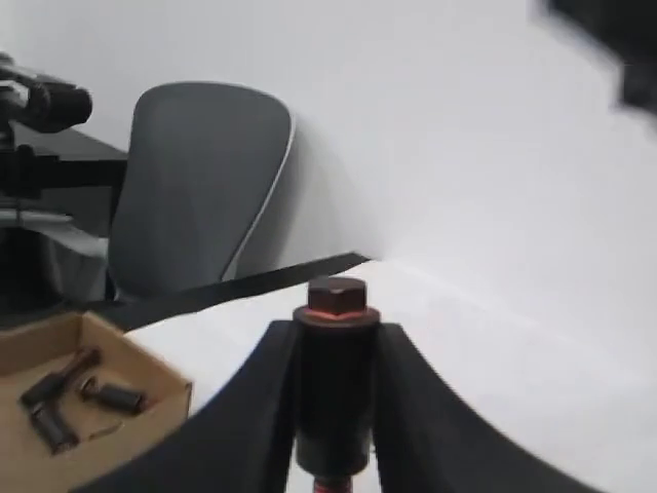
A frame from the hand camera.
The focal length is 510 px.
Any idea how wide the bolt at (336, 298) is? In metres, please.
0.013 m
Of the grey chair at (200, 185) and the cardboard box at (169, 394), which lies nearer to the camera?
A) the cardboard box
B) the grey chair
A
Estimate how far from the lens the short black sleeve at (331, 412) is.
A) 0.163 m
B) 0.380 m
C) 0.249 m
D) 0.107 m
D
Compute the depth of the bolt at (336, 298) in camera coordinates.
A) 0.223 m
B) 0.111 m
B
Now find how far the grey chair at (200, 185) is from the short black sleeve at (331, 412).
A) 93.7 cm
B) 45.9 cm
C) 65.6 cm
A
